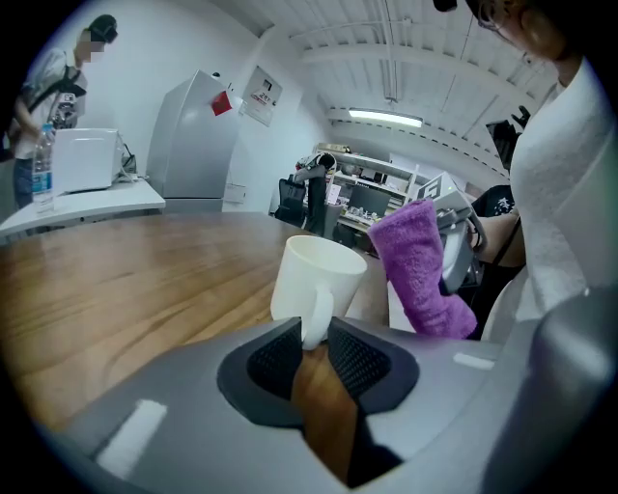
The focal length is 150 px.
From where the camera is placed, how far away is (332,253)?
180 mm

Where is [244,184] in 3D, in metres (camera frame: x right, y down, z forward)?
(-0.867, -0.794, 1.702)

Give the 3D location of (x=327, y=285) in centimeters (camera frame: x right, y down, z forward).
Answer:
(1.4, 3.6, 13.0)

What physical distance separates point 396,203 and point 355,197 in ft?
2.853

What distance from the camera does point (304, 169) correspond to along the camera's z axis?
1189 mm

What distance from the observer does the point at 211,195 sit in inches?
41.04

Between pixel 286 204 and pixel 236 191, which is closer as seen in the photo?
pixel 236 191

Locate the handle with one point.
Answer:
(316, 324)

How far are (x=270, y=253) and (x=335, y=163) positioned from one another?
46.14 inches

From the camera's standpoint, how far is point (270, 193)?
2.195m

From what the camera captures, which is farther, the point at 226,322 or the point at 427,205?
the point at 226,322

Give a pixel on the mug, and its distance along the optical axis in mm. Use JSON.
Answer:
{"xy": [314, 272], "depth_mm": 130}

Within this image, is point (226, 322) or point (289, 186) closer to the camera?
point (226, 322)

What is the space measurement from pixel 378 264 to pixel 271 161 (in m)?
2.122

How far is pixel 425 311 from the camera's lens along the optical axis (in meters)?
0.087

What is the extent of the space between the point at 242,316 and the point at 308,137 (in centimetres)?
312.1

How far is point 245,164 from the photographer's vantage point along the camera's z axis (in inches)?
62.31

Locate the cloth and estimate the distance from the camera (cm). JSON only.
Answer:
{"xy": [421, 270], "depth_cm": 8.5}

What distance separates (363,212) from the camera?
230.9 cm

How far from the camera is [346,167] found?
3.100m
